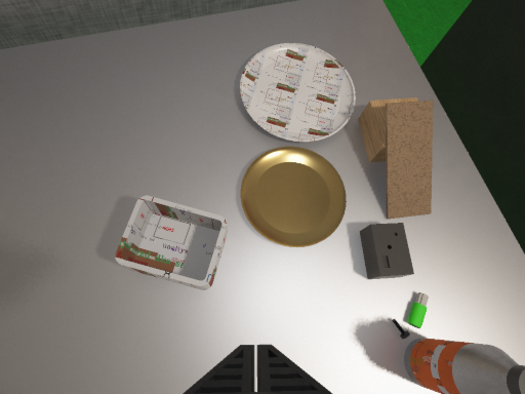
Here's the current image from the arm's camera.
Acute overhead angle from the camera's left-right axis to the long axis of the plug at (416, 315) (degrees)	64
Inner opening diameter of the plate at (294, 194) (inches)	5.7
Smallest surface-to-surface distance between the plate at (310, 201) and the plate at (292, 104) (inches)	0.3
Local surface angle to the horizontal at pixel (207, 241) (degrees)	0
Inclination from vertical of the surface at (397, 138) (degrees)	61
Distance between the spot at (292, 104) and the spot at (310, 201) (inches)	6.3
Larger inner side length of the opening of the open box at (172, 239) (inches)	3.8
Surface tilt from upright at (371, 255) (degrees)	1
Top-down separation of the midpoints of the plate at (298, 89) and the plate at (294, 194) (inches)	6.8
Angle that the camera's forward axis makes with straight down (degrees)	20
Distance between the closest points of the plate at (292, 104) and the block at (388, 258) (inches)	5.6
